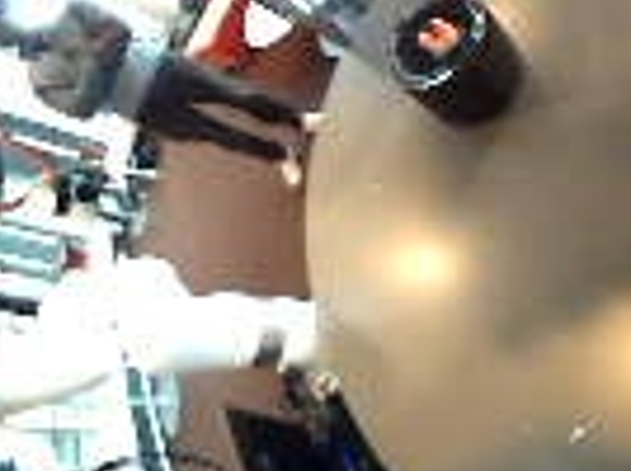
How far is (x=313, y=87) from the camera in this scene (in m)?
2.00

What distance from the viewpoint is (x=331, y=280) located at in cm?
47.6

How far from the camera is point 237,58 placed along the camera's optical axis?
2.57 m

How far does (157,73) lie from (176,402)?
103.75 inches

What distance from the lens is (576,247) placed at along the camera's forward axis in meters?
0.25

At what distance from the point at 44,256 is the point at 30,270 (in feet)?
0.76

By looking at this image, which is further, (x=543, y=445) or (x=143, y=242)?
(x=143, y=242)

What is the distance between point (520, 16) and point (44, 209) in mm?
5008

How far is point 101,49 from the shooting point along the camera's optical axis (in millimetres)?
1091

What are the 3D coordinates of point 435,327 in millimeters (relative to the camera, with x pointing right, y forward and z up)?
(120, 344, -95)

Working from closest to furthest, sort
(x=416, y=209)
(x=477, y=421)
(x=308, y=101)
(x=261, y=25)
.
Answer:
1. (x=477, y=421)
2. (x=416, y=209)
3. (x=261, y=25)
4. (x=308, y=101)

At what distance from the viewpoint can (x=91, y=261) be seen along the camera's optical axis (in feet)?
12.20

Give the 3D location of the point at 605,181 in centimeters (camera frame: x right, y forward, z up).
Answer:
(23.9, 23.3, 3.9)

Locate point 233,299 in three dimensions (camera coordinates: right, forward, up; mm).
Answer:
(-106, 452, -83)

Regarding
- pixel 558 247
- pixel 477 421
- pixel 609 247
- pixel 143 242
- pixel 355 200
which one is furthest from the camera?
pixel 143 242

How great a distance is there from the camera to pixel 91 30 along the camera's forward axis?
1.05m

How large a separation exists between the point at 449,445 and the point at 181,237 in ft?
10.67

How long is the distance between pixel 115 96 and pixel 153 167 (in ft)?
11.85

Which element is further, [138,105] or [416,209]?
[138,105]

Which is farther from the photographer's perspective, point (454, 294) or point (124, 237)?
point (124, 237)

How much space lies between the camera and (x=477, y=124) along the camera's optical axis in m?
0.34

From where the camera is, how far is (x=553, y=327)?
0.25 meters

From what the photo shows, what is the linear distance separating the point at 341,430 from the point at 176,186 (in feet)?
11.77
